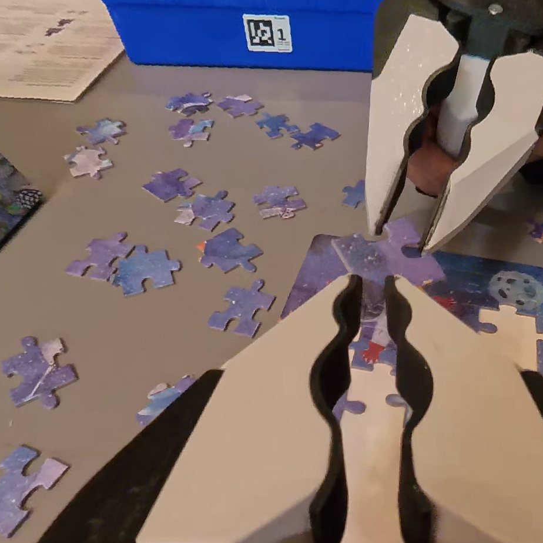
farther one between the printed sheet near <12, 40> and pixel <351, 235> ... The printed sheet near <12, 40>
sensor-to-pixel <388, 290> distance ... 14.2 centimetres
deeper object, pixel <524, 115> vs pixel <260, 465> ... Pixel <524, 115>
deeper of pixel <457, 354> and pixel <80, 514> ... Pixel <457, 354>
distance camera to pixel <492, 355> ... 9.1 centimetres
